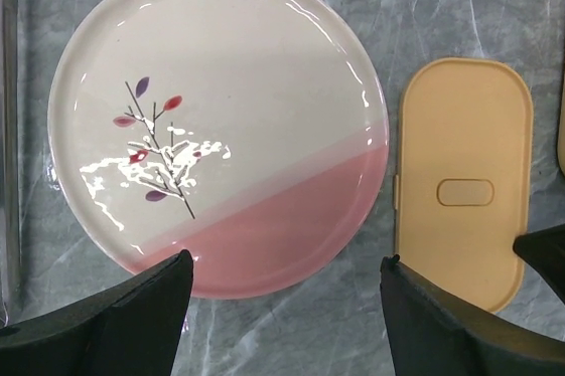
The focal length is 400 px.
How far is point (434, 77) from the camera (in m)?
0.277
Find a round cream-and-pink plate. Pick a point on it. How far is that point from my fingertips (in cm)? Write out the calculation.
Where the fingertips would meet: at (285, 264), depth ≈ 14.9 cm
Round cream-and-pink plate: at (220, 130), depth ≈ 25.2 cm
Forward = object depth - fingertip depth = 25.2 - 14.9 = 10.3 cm
Right of the fingertips ≈ -4.6 cm
Down from the fingertips ≈ -7.4 cm
Total distance = √(forward² + right² + down²) = √(10.3² + (-4.6)² + (-7.4)²) = 13.5 cm
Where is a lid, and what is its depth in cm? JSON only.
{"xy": [466, 109], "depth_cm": 28.3}
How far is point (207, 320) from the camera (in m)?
0.268
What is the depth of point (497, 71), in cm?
28.5
